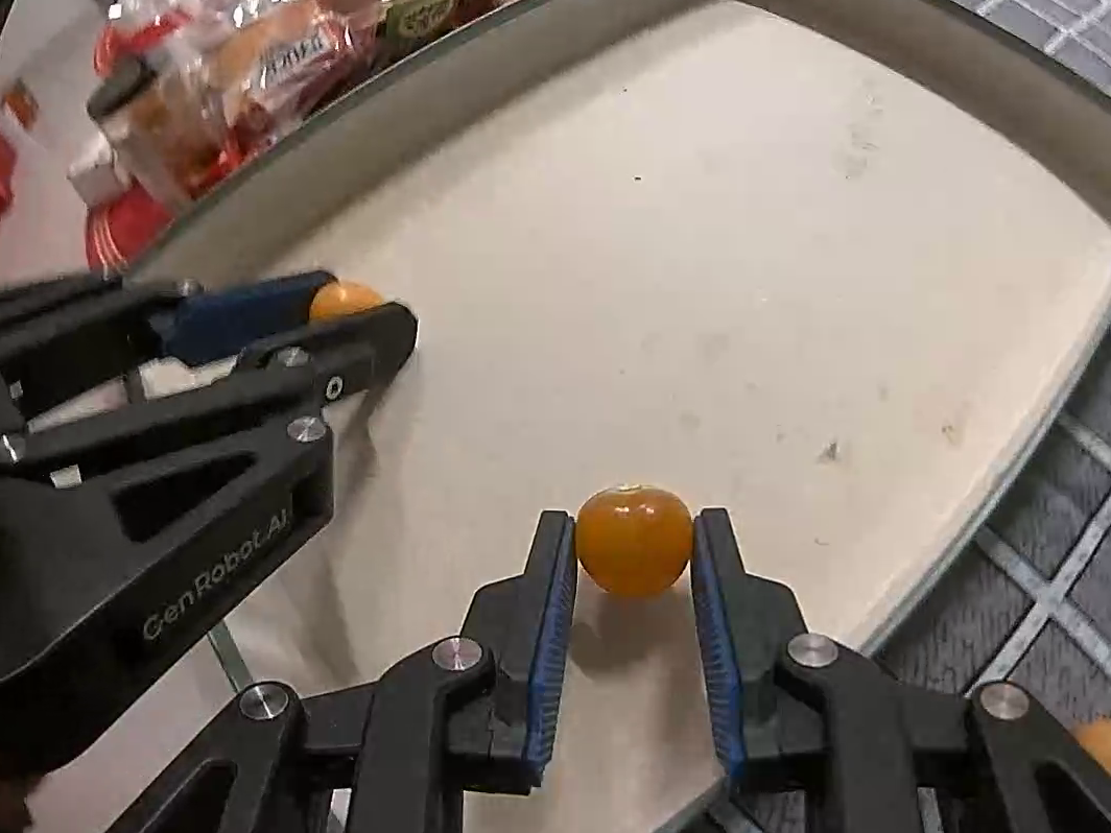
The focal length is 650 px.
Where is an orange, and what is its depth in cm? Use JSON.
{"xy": [631, 531], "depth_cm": 11.4}
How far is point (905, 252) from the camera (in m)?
0.172
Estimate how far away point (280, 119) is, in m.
0.450
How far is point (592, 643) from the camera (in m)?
0.129
